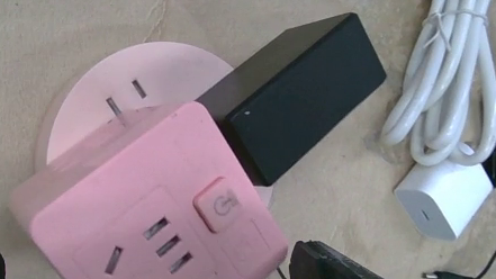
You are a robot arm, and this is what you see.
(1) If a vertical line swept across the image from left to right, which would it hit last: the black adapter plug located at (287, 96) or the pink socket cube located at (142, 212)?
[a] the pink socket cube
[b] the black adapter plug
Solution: [b]
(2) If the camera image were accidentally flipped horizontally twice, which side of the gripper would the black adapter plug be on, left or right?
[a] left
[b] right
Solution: [b]
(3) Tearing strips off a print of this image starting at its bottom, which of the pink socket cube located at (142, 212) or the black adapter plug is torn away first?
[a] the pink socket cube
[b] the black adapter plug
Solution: [a]
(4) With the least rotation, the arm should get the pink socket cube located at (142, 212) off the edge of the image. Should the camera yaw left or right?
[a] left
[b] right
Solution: [b]
